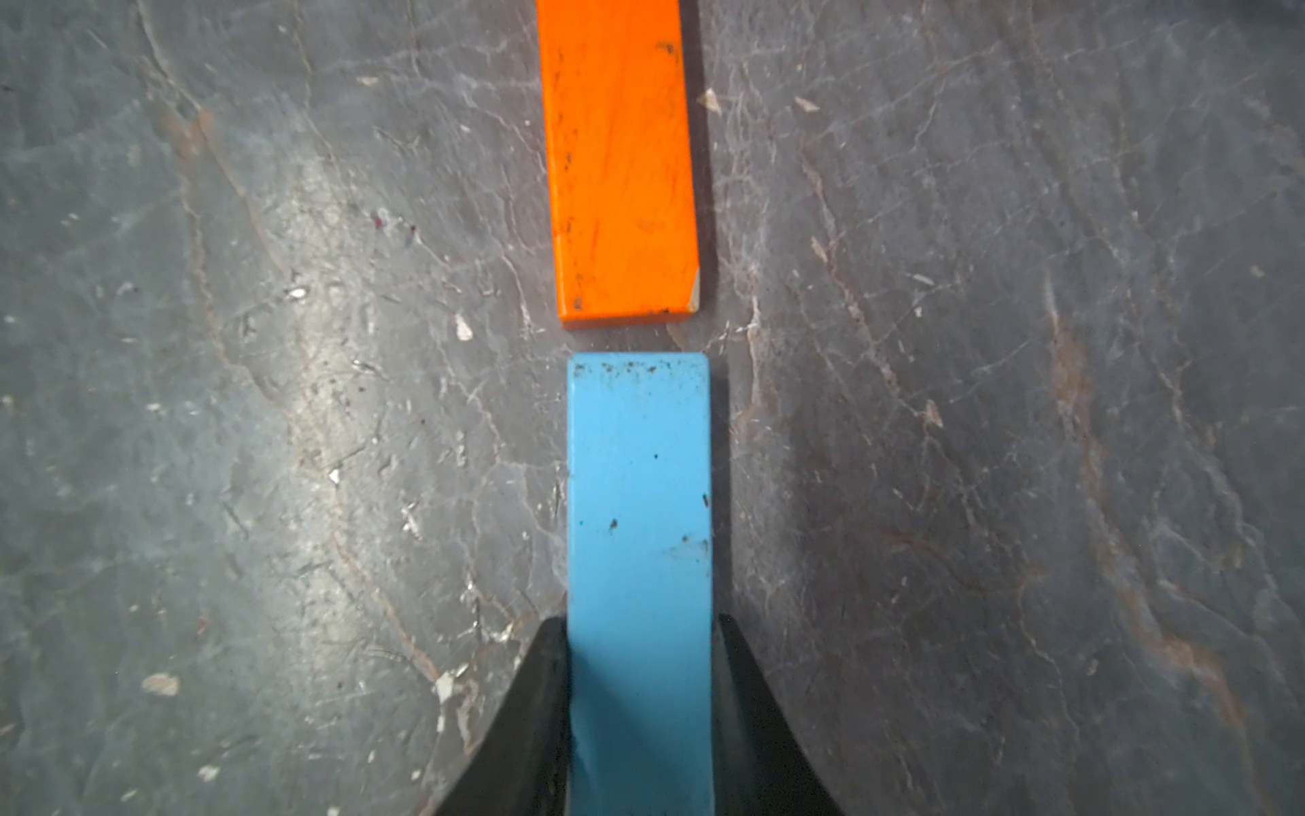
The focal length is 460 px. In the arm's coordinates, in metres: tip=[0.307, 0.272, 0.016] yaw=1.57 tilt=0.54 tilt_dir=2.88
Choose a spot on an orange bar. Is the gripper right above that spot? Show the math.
Orange bar: pixel (622, 163)
Going straight down, the gripper lands at: (644, 656)
Gap right in the picture ≈ -0.005 m
Gap up in the picture ≈ 0.094 m
Picture right, in the arm's axes = (cos(yaw), sin(yaw)) = (cos(1.57), sin(1.57)) = (0.001, 1.000)
Picture up, in the arm's axes = (-sin(yaw), cos(yaw)) = (-1.000, 0.001)
Move = gap right * picture right + gap up * picture up = -0.005 * (0.001, 1.000) + 0.094 * (-1.000, 0.001) = (-0.094, -0.005) m
Goal = tip + move = (0.307, 0.272) + (-0.094, -0.005) = (0.213, 0.267) m
Length of the move = sqrt((-0.094)^2 + (-0.005)^2) = 0.094 m
Lined up (within 0.02 m)? 0.094 >= 0.02, so no
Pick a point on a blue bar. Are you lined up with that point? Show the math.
Blue bar: pixel (638, 481)
Going straight down, the gripper lands at: (644, 656)
Gap right in the picture ≈ -0.002 m
Gap up in the picture ≈ 0.035 m
Picture right, in the arm's axes = (cos(yaw), sin(yaw)) = (cos(1.57), sin(1.57)) = (0.001, 1.000)
Picture up, in the arm's axes = (-sin(yaw), cos(yaw)) = (-1.000, 0.001)
Move = gap right * picture right + gap up * picture up = -0.002 * (0.001, 1.000) + 0.035 * (-1.000, 0.001) = (-0.035, -0.002) m
Goal = tip + move = (0.307, 0.272) + (-0.035, -0.002) = (0.272, 0.270) m
Length of the move = sqrt((-0.035)^2 + (-0.002)^2) = 0.035 m
Lined up (within 0.02 m)? 0.035 >= 0.02, so no
